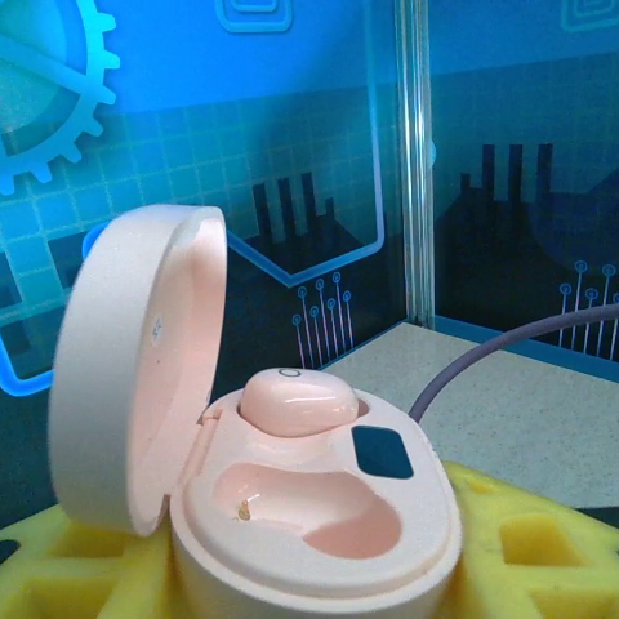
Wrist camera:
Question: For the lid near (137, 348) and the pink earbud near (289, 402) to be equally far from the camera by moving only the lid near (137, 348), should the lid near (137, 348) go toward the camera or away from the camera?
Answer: away from the camera

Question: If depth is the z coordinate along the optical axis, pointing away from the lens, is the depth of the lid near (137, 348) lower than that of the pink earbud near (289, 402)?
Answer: yes

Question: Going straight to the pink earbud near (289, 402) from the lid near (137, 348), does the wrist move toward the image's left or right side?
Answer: right

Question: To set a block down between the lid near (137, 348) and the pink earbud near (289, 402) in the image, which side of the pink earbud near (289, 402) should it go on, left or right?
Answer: left

